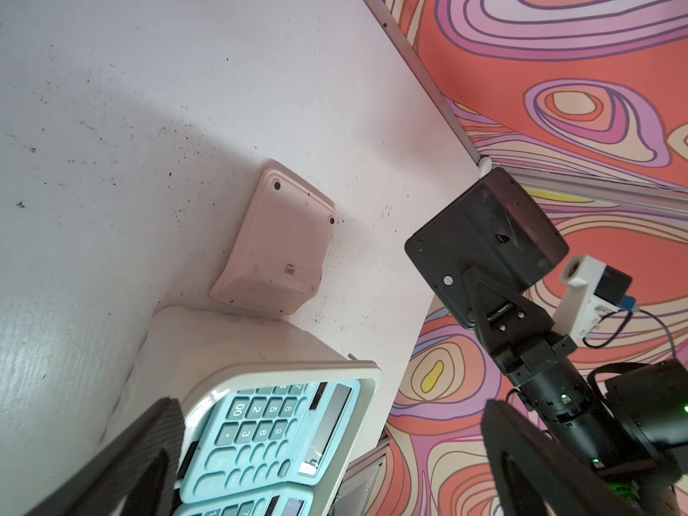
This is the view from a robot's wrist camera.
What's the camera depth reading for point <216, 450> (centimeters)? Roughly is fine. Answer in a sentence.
From where the picture was taken, point <216, 450> is about 24 centimetres away.
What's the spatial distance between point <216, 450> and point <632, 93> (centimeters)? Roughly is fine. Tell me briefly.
As the crow flies, point <216, 450> to point <632, 93> is 60 centimetres.
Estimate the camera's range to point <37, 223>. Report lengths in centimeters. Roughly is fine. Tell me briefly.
The photo places point <37, 223> at a depth of 20 centimetres.
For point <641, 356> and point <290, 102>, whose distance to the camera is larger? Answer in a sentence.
Depth comparison of point <641, 356> and point <290, 102>: the farther is point <641, 356>.
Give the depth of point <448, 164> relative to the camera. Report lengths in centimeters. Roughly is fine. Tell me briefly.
Measured from the camera, point <448, 164> is 57 centimetres away.
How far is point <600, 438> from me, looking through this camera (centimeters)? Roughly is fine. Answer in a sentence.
The estimated depth of point <600, 438> from the camera is 28 centimetres.
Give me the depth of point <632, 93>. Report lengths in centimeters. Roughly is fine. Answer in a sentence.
From where the picture was taken, point <632, 93> is about 36 centimetres away.
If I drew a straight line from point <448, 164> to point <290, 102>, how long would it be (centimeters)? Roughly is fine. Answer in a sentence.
Point <290, 102> lies at a distance from point <448, 164> of about 38 centimetres.
